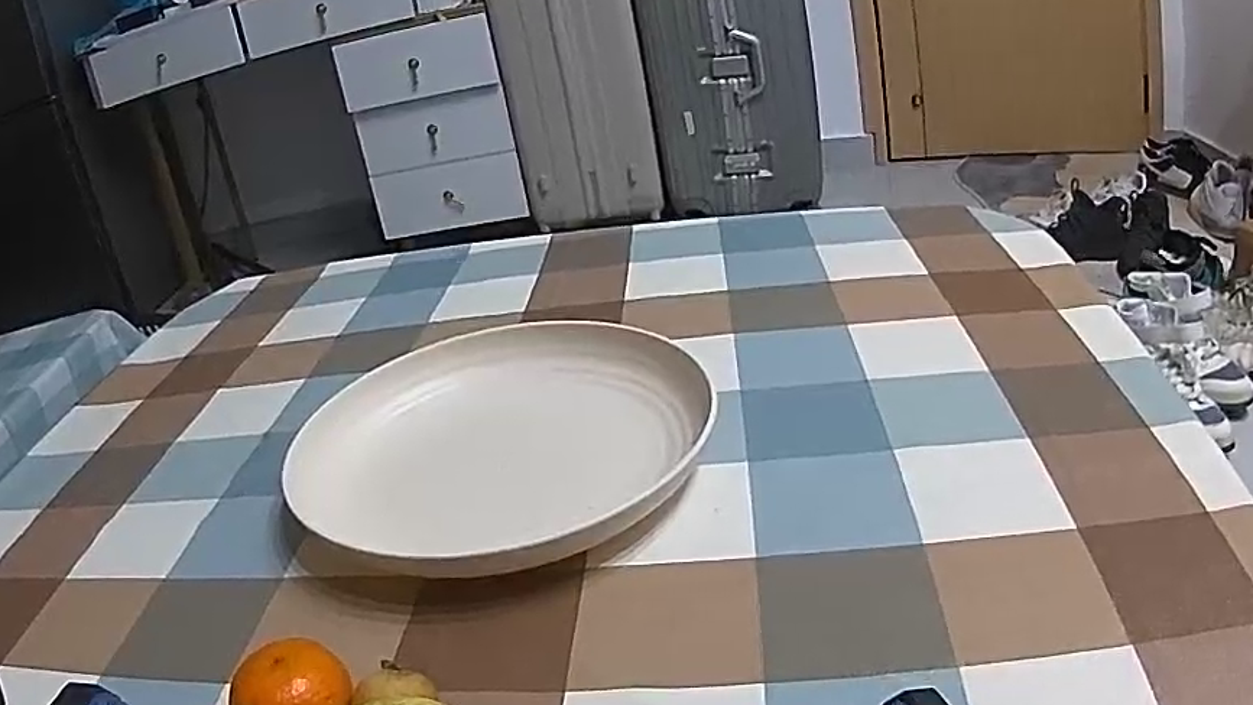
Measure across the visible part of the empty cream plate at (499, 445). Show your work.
Actual size ≈ 19.8 cm
Edges: (282, 499), (715, 405)
Size in the image = √((715 − 282)² + (499 − 405)²) = 443 px
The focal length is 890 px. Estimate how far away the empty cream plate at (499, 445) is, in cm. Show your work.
Depth = focal length × actual size / size in the image = 890 × 19.8 / 443 = 39.8 cm
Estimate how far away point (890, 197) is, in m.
2.05
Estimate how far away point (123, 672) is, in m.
0.34
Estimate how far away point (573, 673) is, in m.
0.30
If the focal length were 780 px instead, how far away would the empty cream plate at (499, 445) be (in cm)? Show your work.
Depth = focal length × actual size / size in the image = 780 × 19.8 / 443 = 34.9 cm
